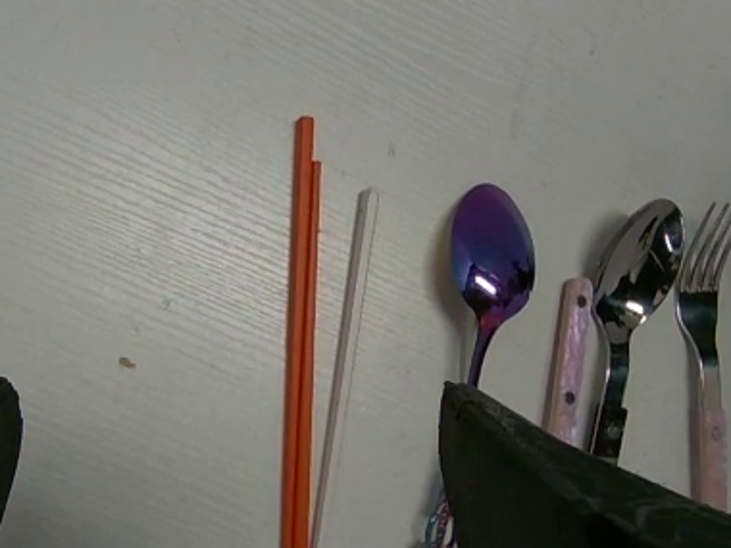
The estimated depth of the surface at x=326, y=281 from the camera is 33.6 cm.
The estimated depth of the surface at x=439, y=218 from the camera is 35.8 cm.
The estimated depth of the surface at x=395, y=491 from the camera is 33.8 cm.
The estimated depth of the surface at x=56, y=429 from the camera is 29.0 cm.
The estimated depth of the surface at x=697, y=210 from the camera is 40.8 cm.
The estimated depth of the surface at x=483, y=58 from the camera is 37.4 cm.
